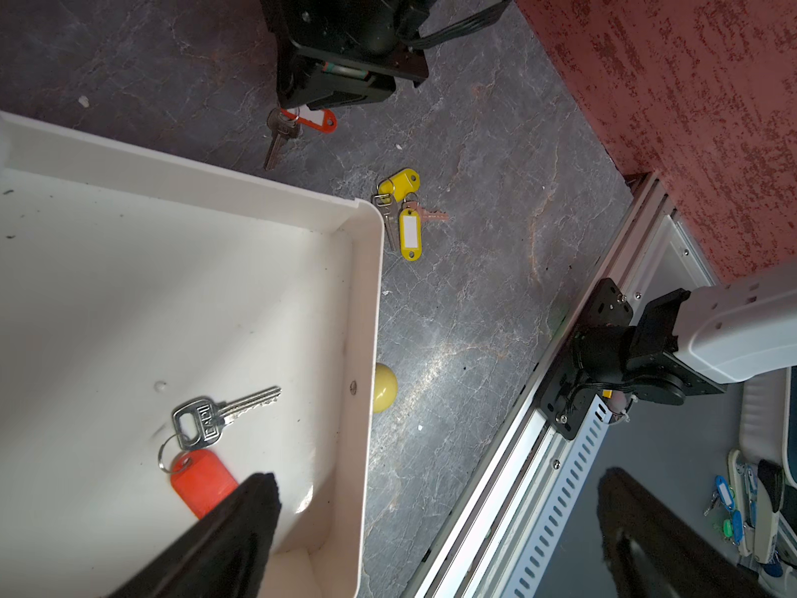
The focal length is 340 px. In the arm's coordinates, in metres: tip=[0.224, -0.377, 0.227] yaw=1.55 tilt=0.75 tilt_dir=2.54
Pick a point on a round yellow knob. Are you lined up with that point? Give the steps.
Round yellow knob: at (385, 380)
Spot straight below the gripper: (342, 410)
Gap right in the picture ≈ 0.022 m
Gap up in the picture ≈ 0.016 m
Picture right, in the arm's axes = (cos(yaw), sin(yaw)) = (cos(1.55), sin(1.55)) = (0.021, 1.000)
Picture up, in the arm's axes = (-sin(yaw), cos(yaw)) = (-1.000, 0.021)
Move = gap right · picture right + gap up · picture up = 0.022 · (0.021, 1.000) + 0.016 · (-1.000, 0.021) = (-0.016, 0.022) m
Goal = tip + move = (0.224, -0.377) + (-0.016, 0.022) = (0.208, -0.355) m
Distance to move = √((-0.016)² + 0.022²) = 0.027 m
Lined up (within 0.02 m)? 0.027 ≥ 0.02, so no
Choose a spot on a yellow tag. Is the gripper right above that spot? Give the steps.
Yellow tag: at (408, 215)
Spot straight below the gripper: (342, 410)
Gap right in the picture ≈ 0.076 m
Gap up in the picture ≈ 0.158 m
Picture right, in the arm's axes = (cos(yaw), sin(yaw)) = (cos(1.55), sin(1.55)) = (0.021, 1.000)
Picture up, in the arm's axes = (-sin(yaw), cos(yaw)) = (-1.000, 0.021)
Move = gap right · picture right + gap up · picture up = 0.076 · (0.021, 1.000) + 0.158 · (-1.000, 0.021) = (-0.156, 0.079) m
Goal = tip + move = (0.224, -0.377) + (-0.156, 0.079) = (0.068, -0.298) m
Distance to move = √((-0.156)² + 0.079²) = 0.175 m
Lined up (within 0.02 m)? 0.175 ≥ 0.02, so no
